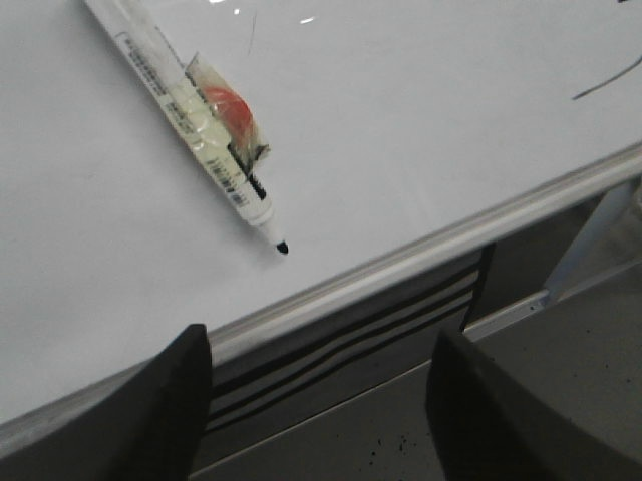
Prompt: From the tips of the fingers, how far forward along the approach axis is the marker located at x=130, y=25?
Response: 99 millimeters

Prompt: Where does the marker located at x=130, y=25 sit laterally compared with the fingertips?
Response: 68 millimeters to the left

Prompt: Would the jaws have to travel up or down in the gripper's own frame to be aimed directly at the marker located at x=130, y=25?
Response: up

